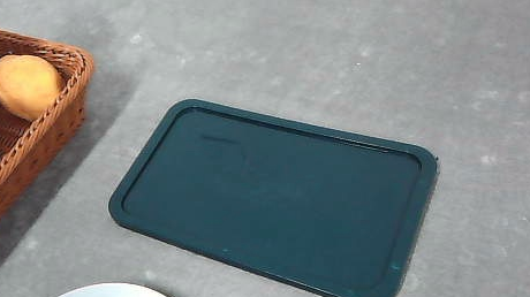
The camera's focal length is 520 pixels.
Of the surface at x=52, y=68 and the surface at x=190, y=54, the surface at x=52, y=68 is higher.
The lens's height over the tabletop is 0.383 meters.
